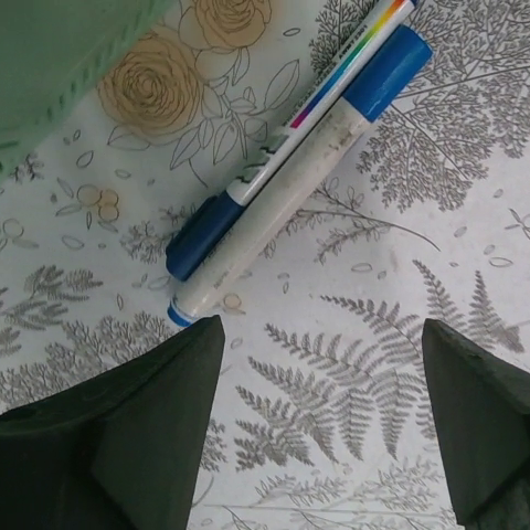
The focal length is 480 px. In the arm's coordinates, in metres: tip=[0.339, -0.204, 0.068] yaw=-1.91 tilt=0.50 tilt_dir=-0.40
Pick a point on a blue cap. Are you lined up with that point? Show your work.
Blue cap: at (405, 52)
Going straight down, the gripper lands at: (318, 264)
Gap right in the picture ≈ 0.029 m
Gap up in the picture ≈ 0.082 m
Picture right, in the arm's axes = (cos(yaw), sin(yaw)) = (cos(-1.91), sin(-1.91)) = (-0.333, -0.943)
Picture up, in the arm's axes = (-sin(yaw), cos(yaw)) = (0.943, -0.333)
Move = gap right * picture right + gap up * picture up = 0.029 * (-0.333, -0.943) + 0.082 * (0.943, -0.333) = (0.068, -0.055) m
Goal = tip + move = (0.339, -0.204) + (0.068, -0.055) = (0.407, -0.259) m
Length of the move = sqrt(0.068^2 + (-0.055)^2) = 0.087 m
Lined up (within 0.02 m)? 0.087 >= 0.02, so no
